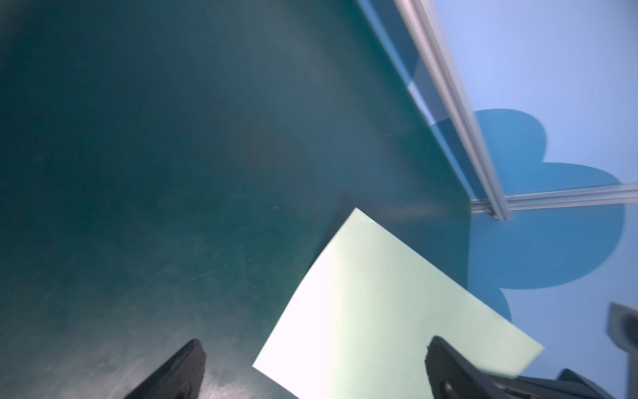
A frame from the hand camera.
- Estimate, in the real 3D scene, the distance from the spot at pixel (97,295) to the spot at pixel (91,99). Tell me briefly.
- Close to 4.6 inches.
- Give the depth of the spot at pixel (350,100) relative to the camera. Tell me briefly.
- It's about 12.7 inches away.
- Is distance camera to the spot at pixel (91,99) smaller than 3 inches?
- No.
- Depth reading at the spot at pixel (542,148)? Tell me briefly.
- Close to 19.9 inches.
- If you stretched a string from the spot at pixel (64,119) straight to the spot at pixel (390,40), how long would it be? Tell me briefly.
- About 17.1 inches apart.
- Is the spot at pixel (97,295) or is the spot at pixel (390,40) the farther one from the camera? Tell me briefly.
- The spot at pixel (390,40) is farther.
